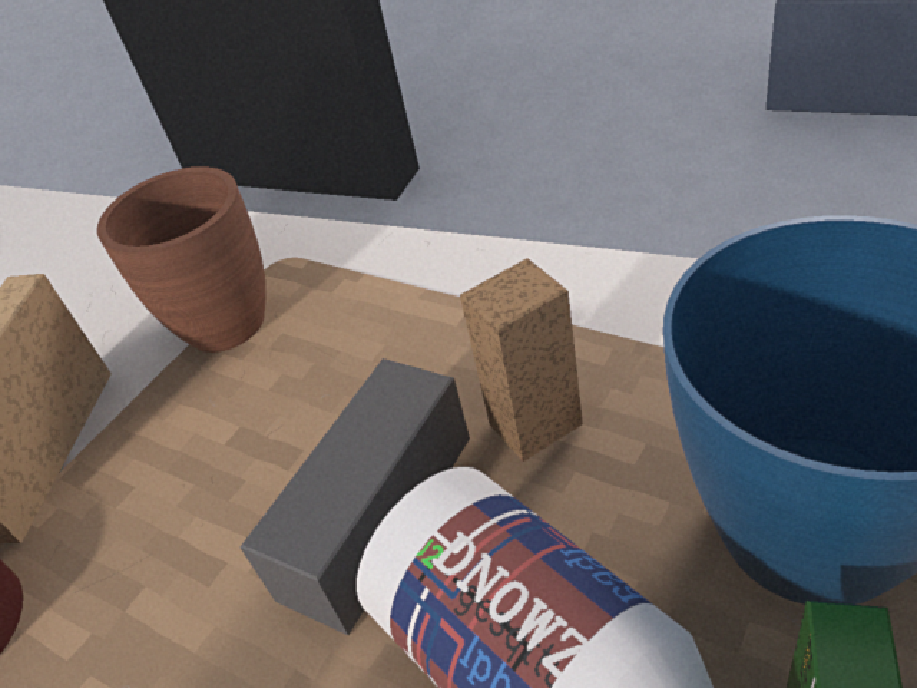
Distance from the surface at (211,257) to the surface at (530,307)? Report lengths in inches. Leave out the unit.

5.5

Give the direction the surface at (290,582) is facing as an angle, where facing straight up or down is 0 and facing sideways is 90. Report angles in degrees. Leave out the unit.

90

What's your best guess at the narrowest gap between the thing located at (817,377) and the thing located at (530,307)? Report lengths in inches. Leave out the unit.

1.5

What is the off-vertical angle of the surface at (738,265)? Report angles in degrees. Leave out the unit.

3

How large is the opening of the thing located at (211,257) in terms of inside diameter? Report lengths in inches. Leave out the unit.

2.0

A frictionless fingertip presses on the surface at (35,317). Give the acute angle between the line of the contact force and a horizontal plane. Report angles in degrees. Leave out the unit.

0

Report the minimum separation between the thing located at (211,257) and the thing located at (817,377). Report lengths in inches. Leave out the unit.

7.2

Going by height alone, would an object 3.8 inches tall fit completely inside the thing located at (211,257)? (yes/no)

No

